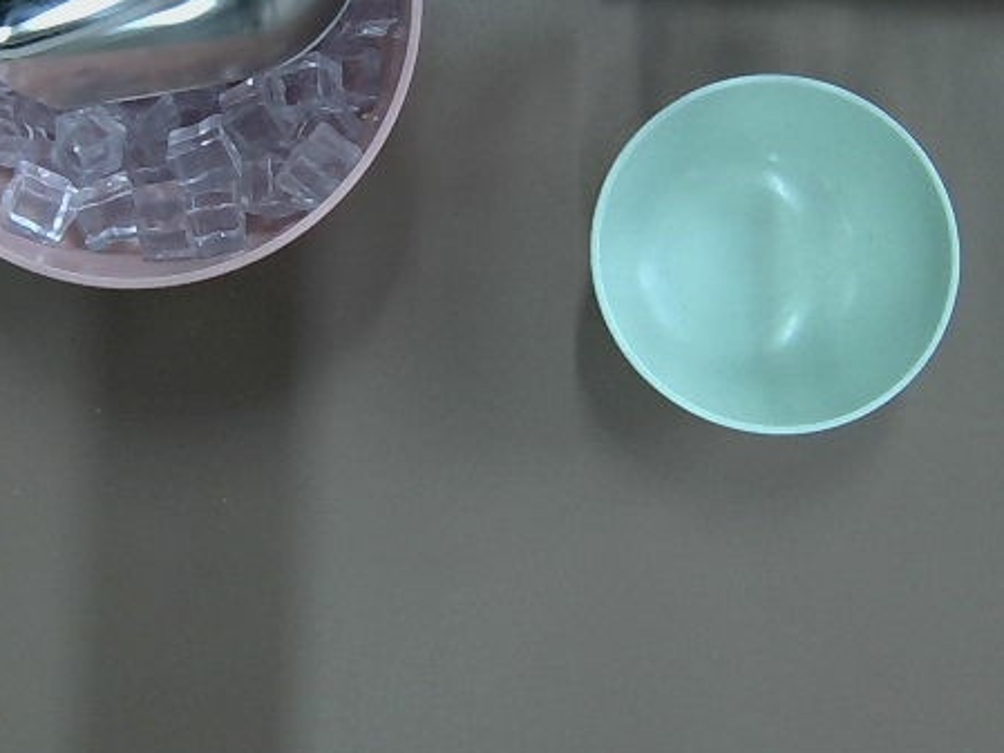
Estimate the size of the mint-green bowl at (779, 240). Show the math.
Actual size ≈ 13.6 cm
Opposite edges: (646, 125), (905, 384)
Apparent size = √((905 − 646)² + (384 − 125)²) = 366 px
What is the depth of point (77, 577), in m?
0.44
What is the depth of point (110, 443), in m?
0.45
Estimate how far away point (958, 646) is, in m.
0.42
